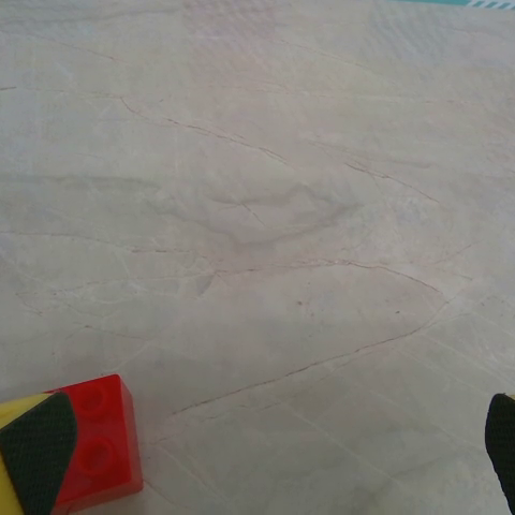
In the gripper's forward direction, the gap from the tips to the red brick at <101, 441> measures 0.016 m.
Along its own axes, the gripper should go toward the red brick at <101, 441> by 0.050 m to the left and 0.026 m down.
